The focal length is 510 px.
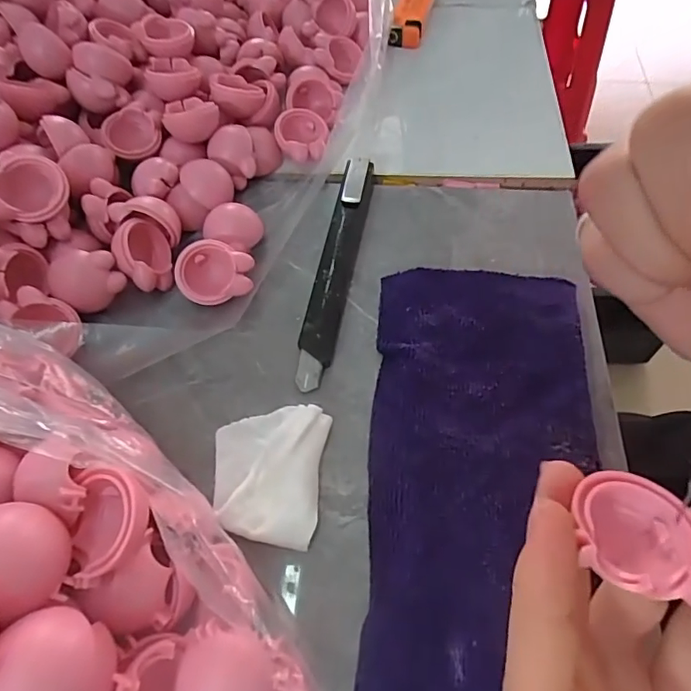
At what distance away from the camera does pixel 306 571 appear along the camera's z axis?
181 millimetres

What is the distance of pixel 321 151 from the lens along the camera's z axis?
27.5cm

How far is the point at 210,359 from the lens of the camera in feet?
0.745

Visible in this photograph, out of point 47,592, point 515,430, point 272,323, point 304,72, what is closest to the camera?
point 47,592

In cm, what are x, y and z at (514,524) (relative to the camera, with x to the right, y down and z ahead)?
(5.8, 6.1, 17.7)

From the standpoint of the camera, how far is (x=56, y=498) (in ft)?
0.489

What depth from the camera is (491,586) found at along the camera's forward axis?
0.547 feet

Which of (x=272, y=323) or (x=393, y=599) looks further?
(x=272, y=323)

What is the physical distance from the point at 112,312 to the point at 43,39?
153 mm

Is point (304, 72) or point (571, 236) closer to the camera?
point (571, 236)

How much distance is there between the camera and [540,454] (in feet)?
0.626

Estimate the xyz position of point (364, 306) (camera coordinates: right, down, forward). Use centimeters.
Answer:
(0.9, -1.8, 23.9)

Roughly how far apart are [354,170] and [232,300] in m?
0.097

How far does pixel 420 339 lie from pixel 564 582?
0.122m

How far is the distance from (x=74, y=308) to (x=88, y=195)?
0.054 m

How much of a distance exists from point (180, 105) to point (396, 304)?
0.534ft

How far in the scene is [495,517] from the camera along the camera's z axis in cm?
17.9

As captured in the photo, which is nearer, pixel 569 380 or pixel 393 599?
pixel 393 599

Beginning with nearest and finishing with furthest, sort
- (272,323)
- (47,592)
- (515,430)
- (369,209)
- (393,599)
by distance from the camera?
(47,592) < (393,599) < (515,430) < (272,323) < (369,209)

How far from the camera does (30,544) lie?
0.141 meters

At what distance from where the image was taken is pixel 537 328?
0.718ft

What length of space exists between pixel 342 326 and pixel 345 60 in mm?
195

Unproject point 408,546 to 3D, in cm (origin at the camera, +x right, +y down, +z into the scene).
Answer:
(2.1, 6.8, 17.6)
